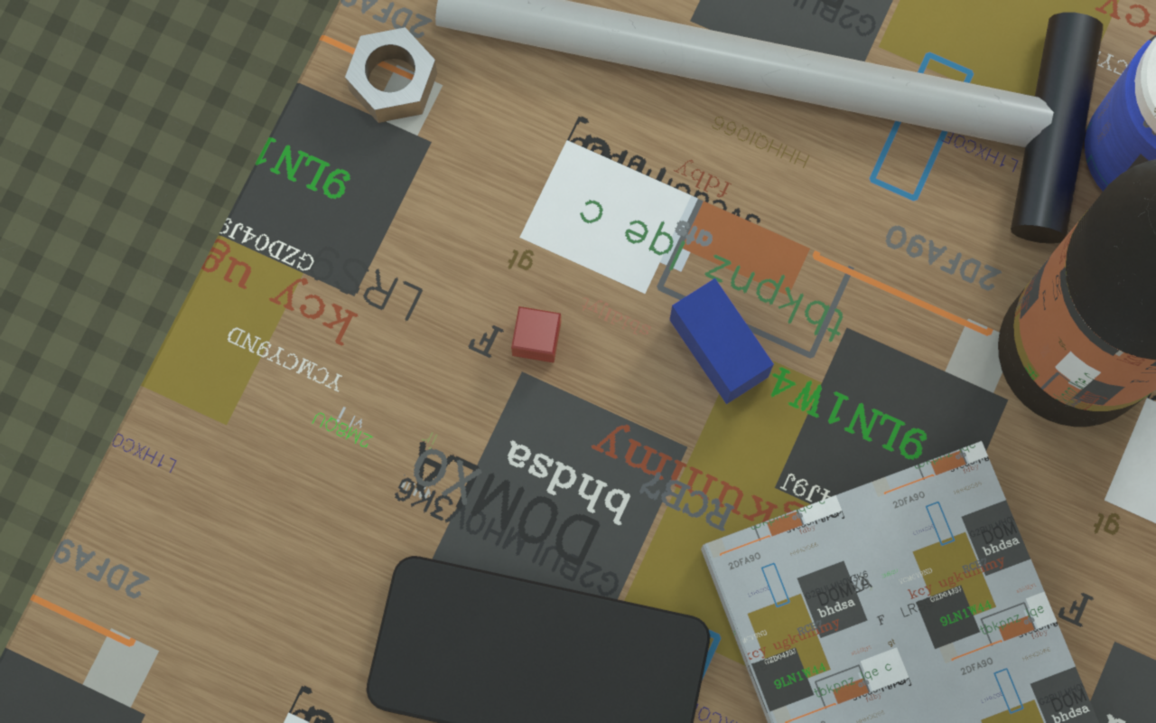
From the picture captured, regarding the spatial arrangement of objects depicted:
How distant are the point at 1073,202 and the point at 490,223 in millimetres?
285

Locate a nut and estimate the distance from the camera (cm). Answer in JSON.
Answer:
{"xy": [382, 51], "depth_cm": 108.0}

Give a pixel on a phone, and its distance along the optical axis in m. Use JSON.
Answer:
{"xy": [529, 652], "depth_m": 1.022}

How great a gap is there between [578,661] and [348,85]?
30.3cm

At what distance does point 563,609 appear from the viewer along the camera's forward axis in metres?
1.026

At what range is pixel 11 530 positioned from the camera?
1914 millimetres

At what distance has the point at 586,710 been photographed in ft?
3.334

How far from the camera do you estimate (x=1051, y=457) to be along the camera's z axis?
3.445 ft

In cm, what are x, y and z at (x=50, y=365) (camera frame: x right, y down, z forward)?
(-46.7, 0.4, 194.5)

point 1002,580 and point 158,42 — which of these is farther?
point 158,42

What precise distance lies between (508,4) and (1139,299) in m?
0.362

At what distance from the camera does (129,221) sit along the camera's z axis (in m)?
1.973

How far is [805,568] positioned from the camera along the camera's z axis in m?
1.022

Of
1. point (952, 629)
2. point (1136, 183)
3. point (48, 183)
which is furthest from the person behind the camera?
point (48, 183)

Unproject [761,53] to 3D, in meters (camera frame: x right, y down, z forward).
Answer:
(0.089, -0.149, 1.066)

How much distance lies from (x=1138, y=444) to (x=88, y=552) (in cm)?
50.2

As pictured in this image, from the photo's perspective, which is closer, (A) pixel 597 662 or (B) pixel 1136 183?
(B) pixel 1136 183

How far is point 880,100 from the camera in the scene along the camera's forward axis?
1064 mm

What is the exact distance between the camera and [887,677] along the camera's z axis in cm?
101.1
